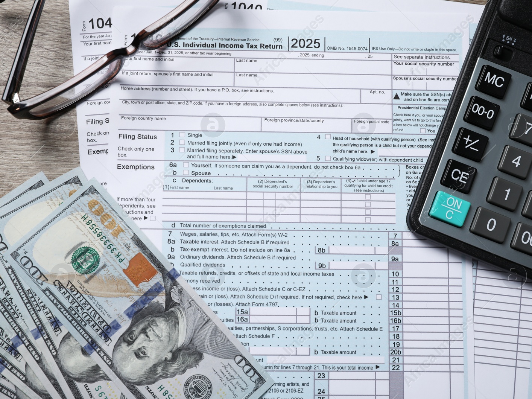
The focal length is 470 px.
How far into the scene is the teal on/c key at pixel (449, 209), counting from the camera?
0.269 m
distance from camera to the number key 1 at pixel (504, 194)?
0.268 m
I want to know how far the surface at (358, 273) is from the camera.
0.280 m
What's the camera's distance to the surface at (227, 28)?
0.294 m
Along the viewing direction, how far away is the surface at (262, 207)?
0.283 m
Let me know the depth of the surface at (182, 55).
0.292 m
Next, the distance between the number key 1 at pixel (504, 194) and the teal on/c key at pixel (449, 209).
0.032 m
